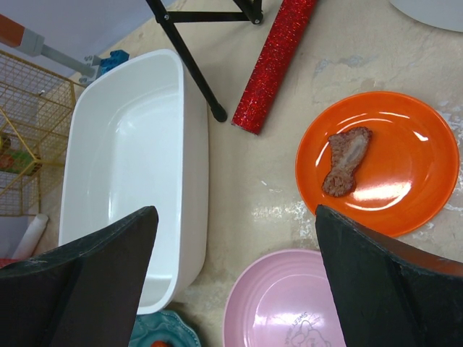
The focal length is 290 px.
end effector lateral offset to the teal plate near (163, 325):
Left by 4.1 inches.
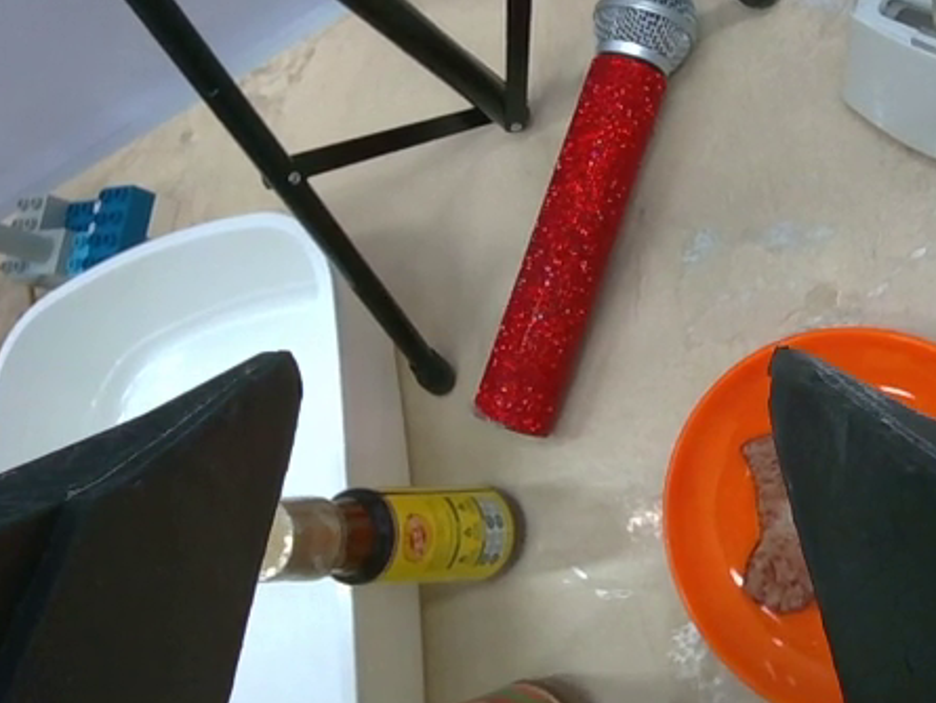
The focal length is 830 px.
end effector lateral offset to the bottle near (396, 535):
Left by 2.0 inches.
